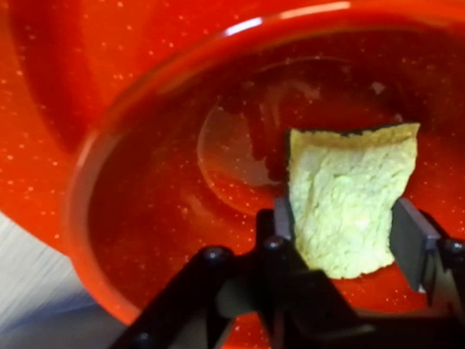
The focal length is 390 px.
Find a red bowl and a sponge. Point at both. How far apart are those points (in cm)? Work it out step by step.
Red bowl: pixel (342, 64), depth ~ 15.1 cm
Sponge: pixel (349, 169), depth ~ 15.7 cm
Difference in the image plane ~ 4.1 cm
Depth difference = 15.7 - 15.1 = 0.6 cm
Total distance = sqrt(difference in the image plane**2 + depth difference**2) = sqrt(4.1**2 + 0.6**2) = 4.1 cm
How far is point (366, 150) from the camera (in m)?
0.155
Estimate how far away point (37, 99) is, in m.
0.130
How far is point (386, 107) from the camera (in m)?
0.164
